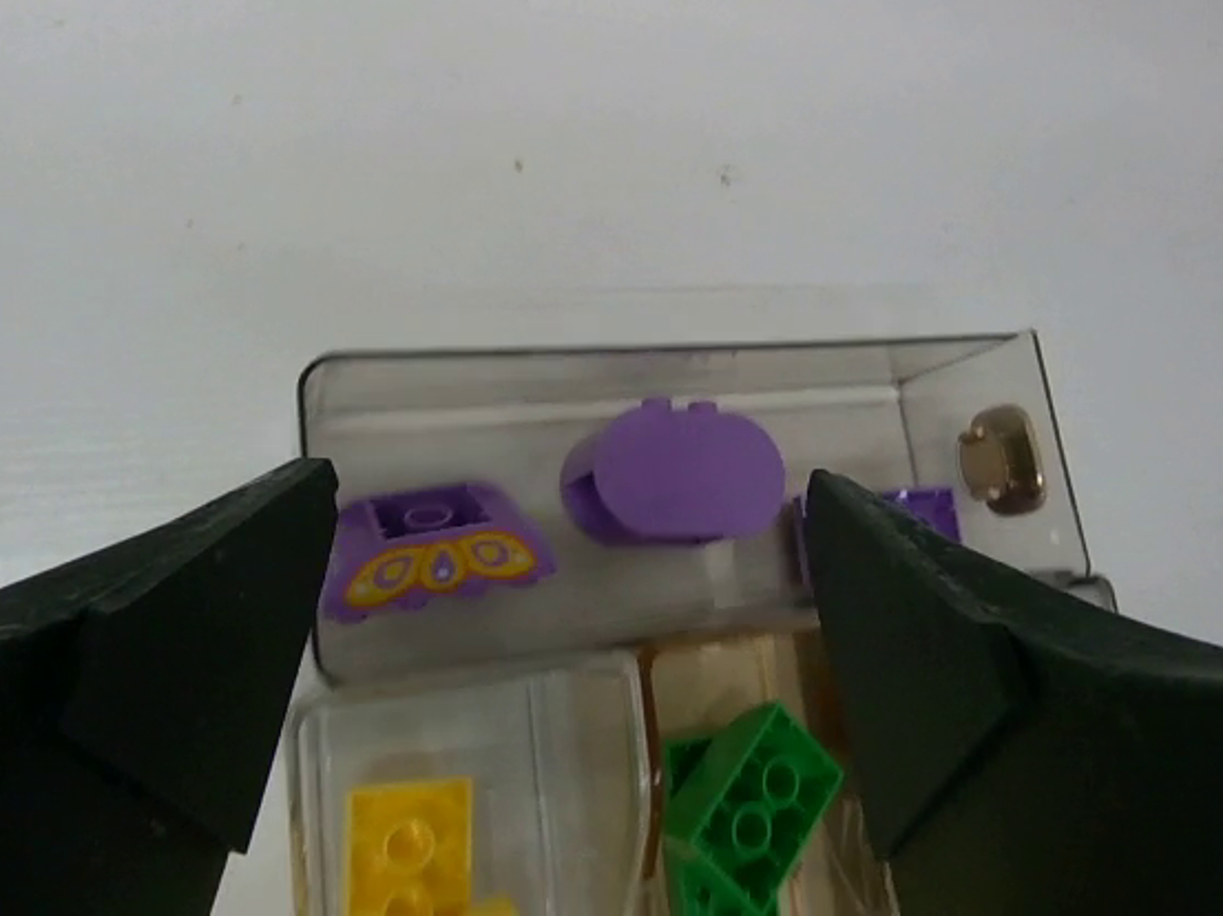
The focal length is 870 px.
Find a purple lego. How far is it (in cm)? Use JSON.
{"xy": [695, 474], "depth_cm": 25.8}
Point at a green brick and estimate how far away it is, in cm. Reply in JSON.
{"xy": [744, 815], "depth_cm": 24.1}
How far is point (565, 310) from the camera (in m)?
0.295
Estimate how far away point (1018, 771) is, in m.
0.073
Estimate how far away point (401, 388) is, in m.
0.268
